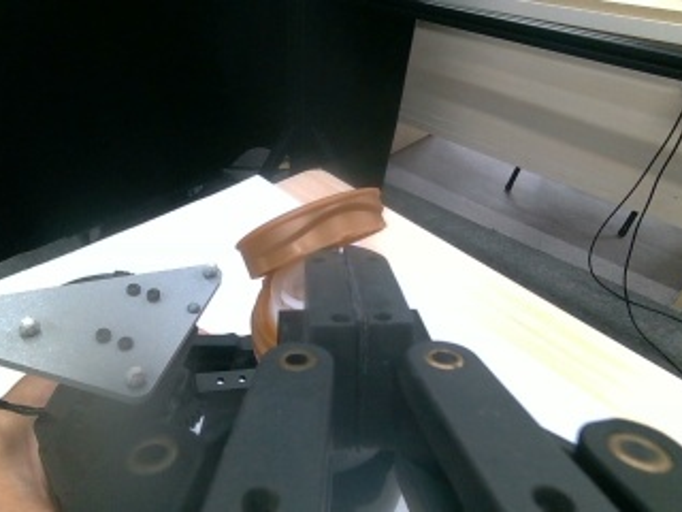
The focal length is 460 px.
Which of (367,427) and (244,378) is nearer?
(367,427)

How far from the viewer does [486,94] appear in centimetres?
145.9

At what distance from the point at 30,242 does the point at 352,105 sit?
3.027 feet

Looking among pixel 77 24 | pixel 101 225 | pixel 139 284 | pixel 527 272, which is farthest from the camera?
pixel 527 272

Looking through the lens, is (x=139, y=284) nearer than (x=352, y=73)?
Yes

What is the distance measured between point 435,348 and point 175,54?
1099mm

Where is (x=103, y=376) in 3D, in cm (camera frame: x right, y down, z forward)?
(-6.1, 3.1, 11.3)

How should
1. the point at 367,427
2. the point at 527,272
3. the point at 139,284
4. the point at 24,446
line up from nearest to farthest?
the point at 367,427 < the point at 139,284 < the point at 24,446 < the point at 527,272

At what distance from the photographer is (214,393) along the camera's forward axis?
18.3 cm

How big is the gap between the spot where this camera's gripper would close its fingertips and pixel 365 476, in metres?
0.079

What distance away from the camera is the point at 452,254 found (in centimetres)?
53.5

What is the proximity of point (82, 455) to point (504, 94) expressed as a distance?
4.935 ft

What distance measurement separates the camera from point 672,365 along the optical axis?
1.271m

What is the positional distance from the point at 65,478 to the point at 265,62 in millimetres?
1160

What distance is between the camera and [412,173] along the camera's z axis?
6.380 feet

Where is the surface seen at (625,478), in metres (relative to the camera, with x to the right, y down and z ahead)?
(0.030, 0.023, 0.051)

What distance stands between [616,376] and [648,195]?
109.5 cm

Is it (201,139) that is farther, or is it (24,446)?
(201,139)

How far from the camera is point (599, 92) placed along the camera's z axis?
4.139ft

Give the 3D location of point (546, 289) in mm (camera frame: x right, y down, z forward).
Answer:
(619, 100, 1464)

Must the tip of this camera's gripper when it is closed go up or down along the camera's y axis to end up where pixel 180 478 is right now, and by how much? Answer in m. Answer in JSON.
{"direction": "down", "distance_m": 0.018}

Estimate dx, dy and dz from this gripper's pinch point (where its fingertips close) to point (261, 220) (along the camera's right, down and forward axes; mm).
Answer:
(-93, -48, 426)

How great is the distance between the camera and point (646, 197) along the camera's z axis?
1.318m

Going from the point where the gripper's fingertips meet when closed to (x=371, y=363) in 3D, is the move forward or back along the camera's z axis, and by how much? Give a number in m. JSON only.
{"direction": "back", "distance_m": 0.031}

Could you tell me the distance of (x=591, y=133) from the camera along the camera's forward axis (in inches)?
52.12

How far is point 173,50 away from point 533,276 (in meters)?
1.212

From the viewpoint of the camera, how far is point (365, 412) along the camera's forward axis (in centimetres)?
8.3
